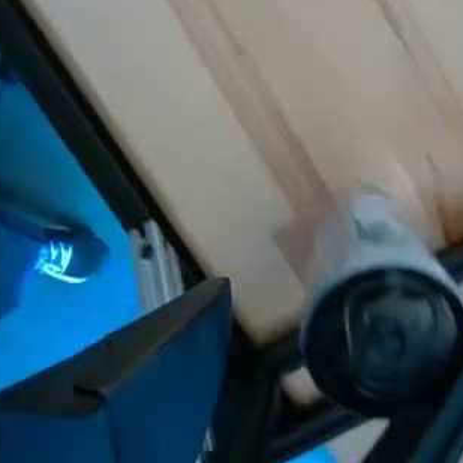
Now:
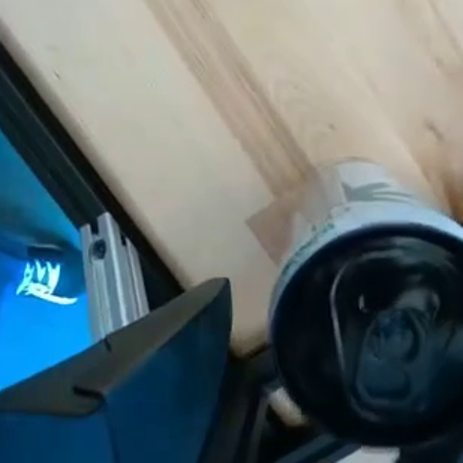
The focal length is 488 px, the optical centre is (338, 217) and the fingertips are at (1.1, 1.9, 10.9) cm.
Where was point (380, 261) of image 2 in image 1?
[384, 295]
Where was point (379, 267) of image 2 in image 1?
[383, 299]
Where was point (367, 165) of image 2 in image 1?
[374, 198]
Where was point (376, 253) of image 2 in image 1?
[381, 290]
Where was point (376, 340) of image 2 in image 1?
[376, 344]
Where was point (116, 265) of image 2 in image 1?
[161, 266]
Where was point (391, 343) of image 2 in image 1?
[386, 346]
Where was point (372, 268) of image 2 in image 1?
[378, 300]
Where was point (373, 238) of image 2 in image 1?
[380, 279]
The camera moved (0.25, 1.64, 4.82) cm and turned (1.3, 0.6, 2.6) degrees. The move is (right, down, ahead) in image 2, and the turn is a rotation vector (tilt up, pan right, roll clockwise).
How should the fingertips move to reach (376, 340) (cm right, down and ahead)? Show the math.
Match in image 1: (376, 344)
Lens distortion: small, but the point shifts too little to triangulate reliably
Depth by eye: about 11.3 cm
Right of the camera = (x - centre x) * depth / focal length = (376 - 338) * 11.3 / 488 = 0.9 cm
Down from the camera = (y - centre y) * depth / focal length = (340 - 217) * 11.3 / 488 = 2.8 cm
From the fingertips = (right, down, depth) - fingertips = (0.9, 2.8, 11.3) - (1.1, 1.9, 10.9) = (-0.2, 0.9, 0.4) cm
Would closing now pinch that exact spot? maybe
